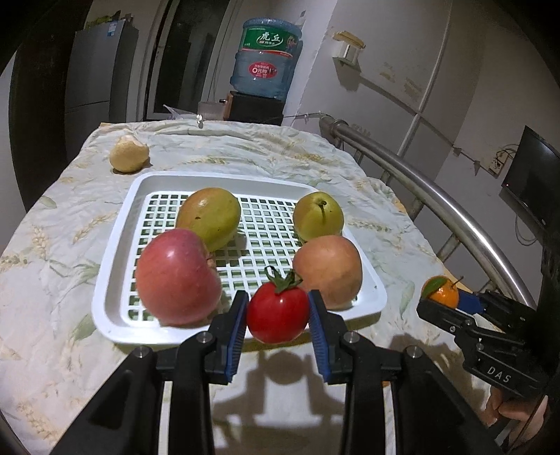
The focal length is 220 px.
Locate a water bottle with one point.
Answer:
(265, 59)

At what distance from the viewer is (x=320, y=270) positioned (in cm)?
18.7

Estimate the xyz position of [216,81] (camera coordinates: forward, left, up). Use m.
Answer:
(1.712, 0.624, 1.643)

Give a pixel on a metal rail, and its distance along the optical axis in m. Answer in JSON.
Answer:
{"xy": [437, 207], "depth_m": 0.395}

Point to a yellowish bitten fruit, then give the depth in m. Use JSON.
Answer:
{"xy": [129, 158], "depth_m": 0.304}

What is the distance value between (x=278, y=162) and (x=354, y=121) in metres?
0.573

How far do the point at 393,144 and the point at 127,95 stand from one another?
2.402m

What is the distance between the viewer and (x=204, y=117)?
0.529 metres

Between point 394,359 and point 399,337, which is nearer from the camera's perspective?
point 394,359

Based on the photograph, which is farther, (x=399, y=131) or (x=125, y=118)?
(x=125, y=118)

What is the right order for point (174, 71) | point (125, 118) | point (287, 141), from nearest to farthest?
1. point (287, 141)
2. point (125, 118)
3. point (174, 71)

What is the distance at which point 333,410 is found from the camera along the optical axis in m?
0.148

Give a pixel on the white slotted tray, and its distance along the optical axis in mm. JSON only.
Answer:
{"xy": [244, 182], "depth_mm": 335}

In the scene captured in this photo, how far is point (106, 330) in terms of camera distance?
11.9cm

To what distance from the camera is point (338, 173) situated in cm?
56.1

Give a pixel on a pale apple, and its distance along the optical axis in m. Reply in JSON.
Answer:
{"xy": [327, 271], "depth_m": 0.185}

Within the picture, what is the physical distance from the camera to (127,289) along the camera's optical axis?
0.566 feet

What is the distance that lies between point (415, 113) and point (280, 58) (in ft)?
2.479

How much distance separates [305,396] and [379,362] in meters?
0.134

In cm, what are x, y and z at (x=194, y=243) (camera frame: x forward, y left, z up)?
(14.9, 6.0, -0.2)

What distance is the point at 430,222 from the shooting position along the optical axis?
1.293 meters

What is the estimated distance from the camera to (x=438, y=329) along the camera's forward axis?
240 millimetres

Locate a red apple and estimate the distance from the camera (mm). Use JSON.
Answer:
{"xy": [176, 276], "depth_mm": 130}
